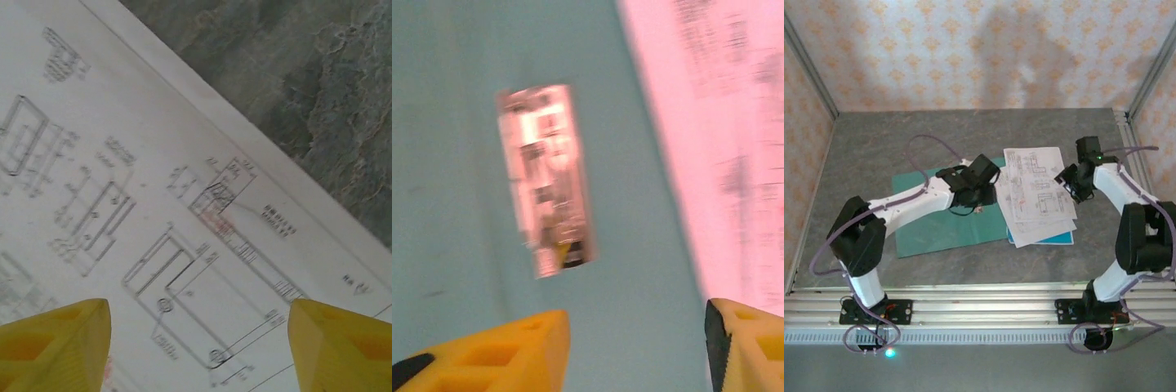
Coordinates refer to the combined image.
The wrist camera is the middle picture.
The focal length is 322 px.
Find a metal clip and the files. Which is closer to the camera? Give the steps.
Metal clip: pixel (545, 180), depth ≈ 17.4 cm
Files: pixel (783, 147), depth ≈ 21.1 cm
Comparison: 17.4 < 21.1
Answer: metal clip
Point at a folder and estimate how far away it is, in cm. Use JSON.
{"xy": [763, 180], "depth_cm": 20.8}
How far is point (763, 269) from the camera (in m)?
0.21
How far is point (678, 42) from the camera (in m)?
0.19
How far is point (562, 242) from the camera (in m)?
0.18
